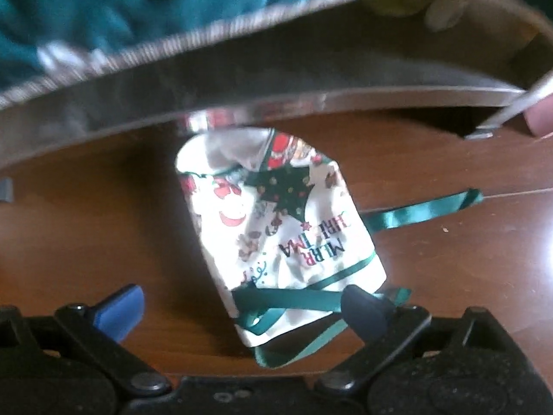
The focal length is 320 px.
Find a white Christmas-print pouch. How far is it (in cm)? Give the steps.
Location: (276, 218)
Edges: (207, 264), (353, 201)
Span in pixels = sqrt((353 - 207)**2 + (264 - 201)**2) = 159 px
Real span ~ 13.3 cm
Distance = focal length * real span / span in pixels = 320 * 13.3 / 159 = 26.8 cm
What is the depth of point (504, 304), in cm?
24.3
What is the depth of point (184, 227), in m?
0.309
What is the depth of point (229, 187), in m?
0.265
